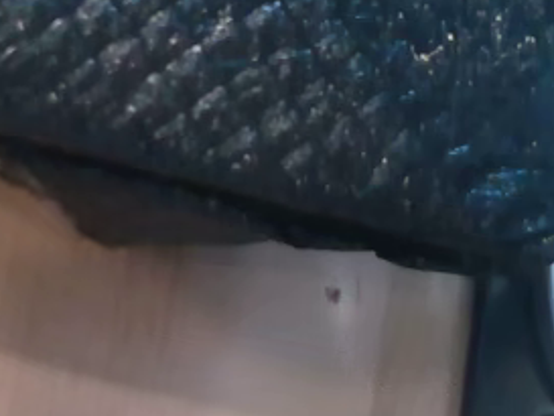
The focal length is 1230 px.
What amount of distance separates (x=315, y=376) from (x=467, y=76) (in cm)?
10.9

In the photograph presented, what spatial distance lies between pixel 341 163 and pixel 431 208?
0.020m

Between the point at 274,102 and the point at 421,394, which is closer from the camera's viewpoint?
the point at 274,102

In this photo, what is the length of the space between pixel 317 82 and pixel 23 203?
0.106 meters

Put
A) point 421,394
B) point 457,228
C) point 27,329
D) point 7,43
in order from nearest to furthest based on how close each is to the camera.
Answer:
point 7,43 → point 457,228 → point 27,329 → point 421,394

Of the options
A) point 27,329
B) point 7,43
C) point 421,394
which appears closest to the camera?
point 7,43

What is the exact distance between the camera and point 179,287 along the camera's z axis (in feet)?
1.035

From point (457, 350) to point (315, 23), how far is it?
0.134 meters

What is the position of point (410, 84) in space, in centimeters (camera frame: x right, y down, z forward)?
(2.6, -2.4, 23.8)

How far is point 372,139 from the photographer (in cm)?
23.4

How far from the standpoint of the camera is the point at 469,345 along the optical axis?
337 millimetres

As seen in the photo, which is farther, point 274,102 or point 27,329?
point 27,329

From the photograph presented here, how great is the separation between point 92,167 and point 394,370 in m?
0.117

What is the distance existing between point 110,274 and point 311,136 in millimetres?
98

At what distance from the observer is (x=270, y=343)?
1.051 ft

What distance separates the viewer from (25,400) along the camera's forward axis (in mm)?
297

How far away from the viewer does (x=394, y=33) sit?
0.238m

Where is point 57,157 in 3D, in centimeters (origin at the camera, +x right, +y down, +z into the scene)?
(-4.5, -1.0, 25.0)

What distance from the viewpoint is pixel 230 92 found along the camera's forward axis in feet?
0.742

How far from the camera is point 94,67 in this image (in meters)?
0.219

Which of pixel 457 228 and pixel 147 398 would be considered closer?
pixel 457 228

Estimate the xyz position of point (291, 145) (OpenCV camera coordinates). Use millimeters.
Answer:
(3, -12, 229)

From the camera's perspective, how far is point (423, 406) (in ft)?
1.085
